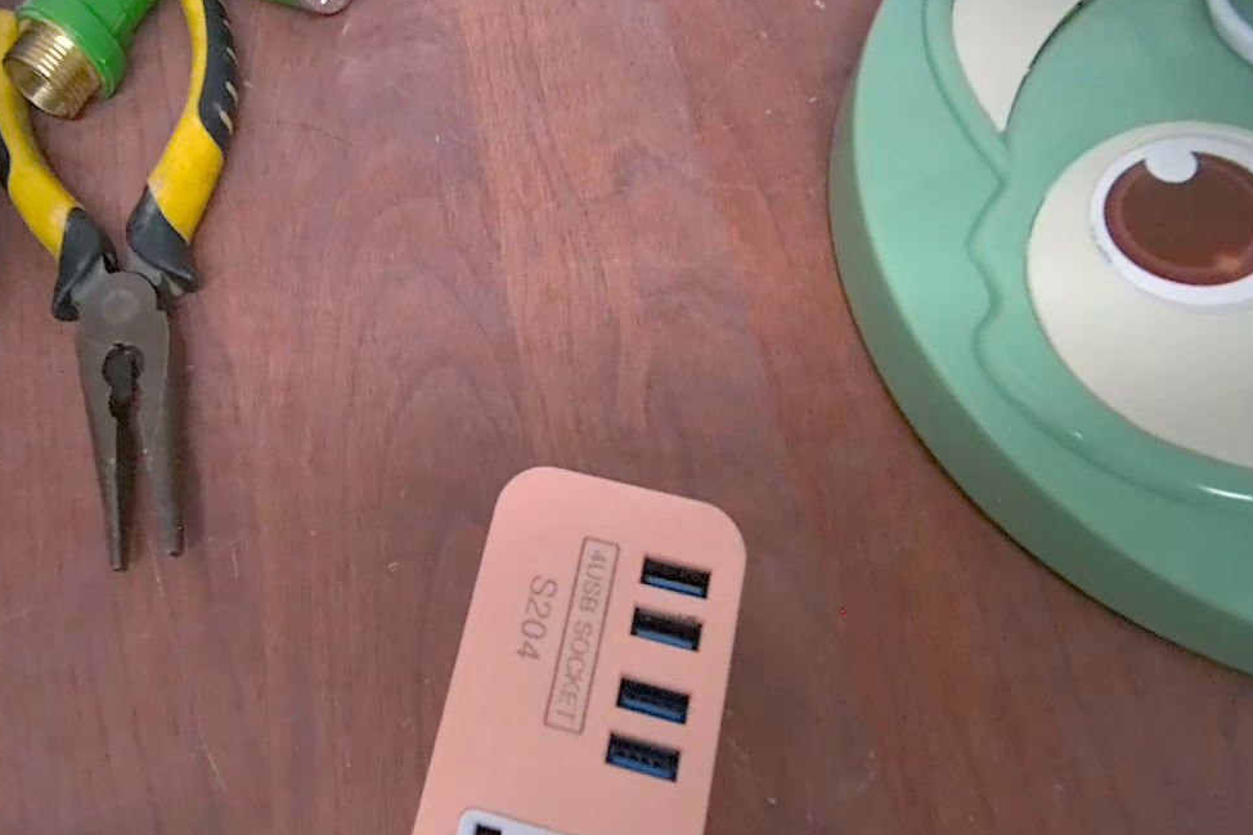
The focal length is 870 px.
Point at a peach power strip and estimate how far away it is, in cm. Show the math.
Position in the image: (579, 727)
Edges: (442, 714), (715, 764)
Apparent size = √((715 - 442)² + (764 - 714)²) = 278 px
True size ≈ 5.1 cm
Depth = focal length × true size / apparent size = 870 × 5.1 / 278 = 16.0 cm
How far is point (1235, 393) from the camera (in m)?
0.174
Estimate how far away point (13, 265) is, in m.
0.242
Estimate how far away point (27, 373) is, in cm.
23.0
